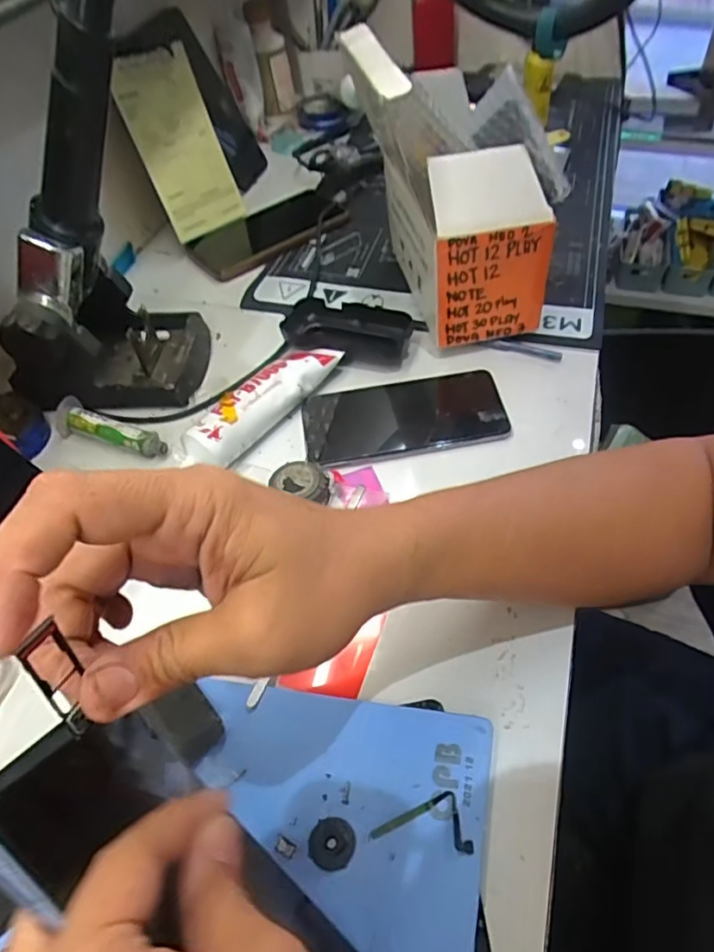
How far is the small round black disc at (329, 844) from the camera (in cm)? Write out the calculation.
Endpoints: (331, 816), (332, 872)
Actual size ≈ 2.8 cm
Size in pixels = √((332 - 331)² + (872 - 816)²) = 56 px
Focal length ≈ 570 px
Distance from the camera = focal length × actual size / size in pixels = 570 × 2.8 / 56 = 28.5 cm
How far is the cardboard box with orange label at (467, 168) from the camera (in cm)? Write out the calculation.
Endpoints: (362, 25), (447, 350)
Actual size ≈ 28.1 cm
Size in pixels = √((447 - 362)² + (350 - 25)²) = 336 px
Distance from the camera = focal length × actual size / size in pixels = 570 × 28.1 / 336 = 47.7 cm
